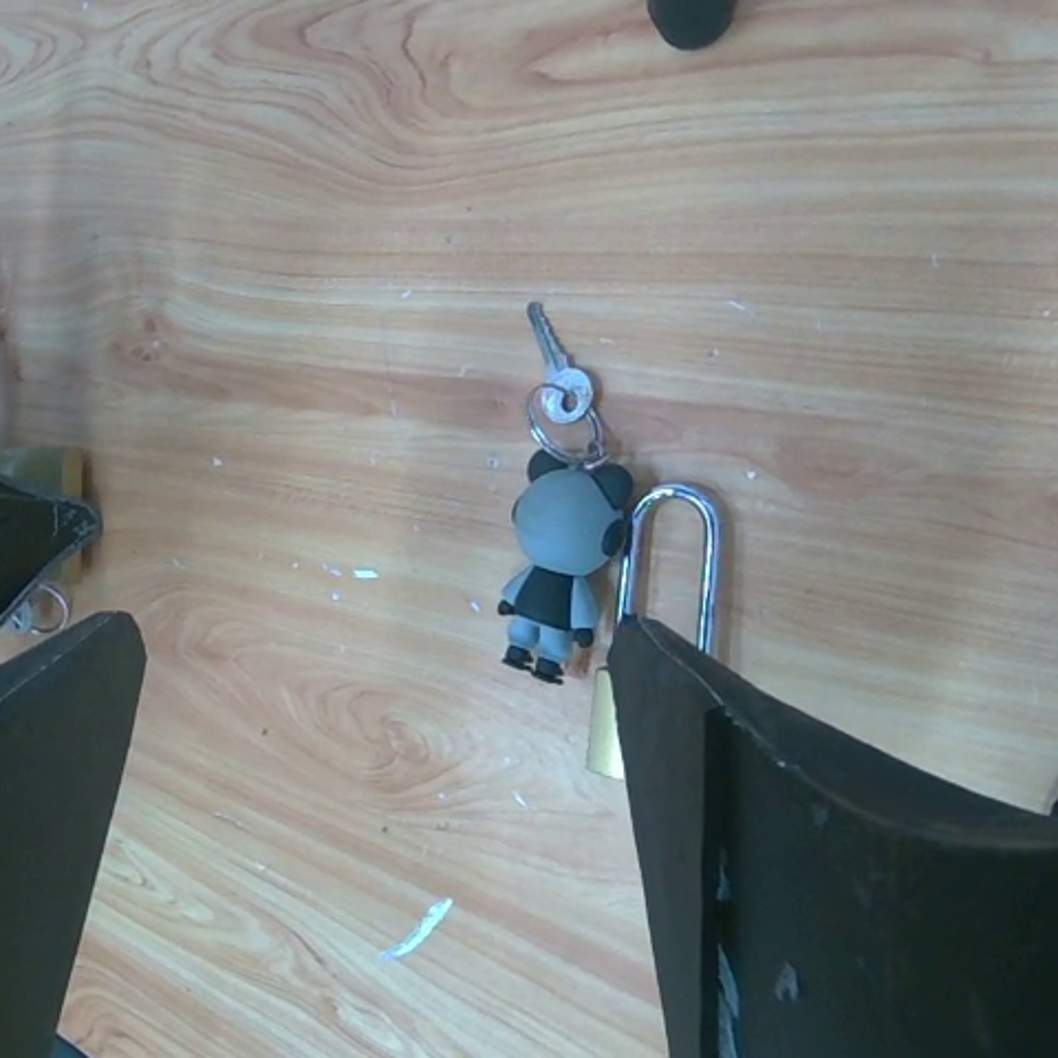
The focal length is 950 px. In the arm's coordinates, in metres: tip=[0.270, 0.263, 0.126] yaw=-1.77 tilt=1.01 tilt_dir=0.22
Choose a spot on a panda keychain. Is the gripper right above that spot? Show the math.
Panda keychain: pixel (576, 501)
Going straight down, the gripper lands at: (621, 593)
Error right in the image ≈ -0.005 m
Error up in the image ≈ 0.024 m
Image right, in the arm's axes = (cos(yaw), sin(yaw)) = (cos(-1.77), sin(-1.77)) = (-0.198, -0.980)
Image up, in the arm's axes = (-sin(yaw), cos(yaw)) = (0.980, -0.198)
Move = error right × image right + error up × image up = -0.005 × (-0.198, -0.980) + 0.024 × (0.980, -0.198) = (0.025, 0.000) m
Target = tip + move = (0.270, 0.263) + (0.025, 0.000) = (0.295, 0.263) m
Length of the move = √(0.025² + 0.000²) = 0.025 m
Lined up (within 0.02 m)? 0.025 ≥ 0.02, so no
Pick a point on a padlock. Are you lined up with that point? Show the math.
Padlock: pixel (710, 556)
Going straight down, the gripper lands at: (621, 593)
Error right in the image ≈ 0.024 m
Error up in the image ≈ 0.010 m
Image right, in the arm's axes = (cos(yaw), sin(yaw)) = (cos(-1.77), sin(-1.77)) = (-0.198, -0.980)
Image up, in the arm's axes = (-sin(yaw), cos(yaw)) = (0.980, -0.198)
Move = error right × image right + error up × image up = 0.024 × (-0.198, -0.980) + 0.010 × (0.980, -0.198) = (0.005, -0.025) m
Target = tip + move = (0.270, 0.263) + (0.005, -0.025) = (0.275, 0.238) m
Length of the move = √(0.005² + (-0.025)²) = 0.025 m
Lined up (within 0.02 m)? 0.025 ≥ 0.02, so no
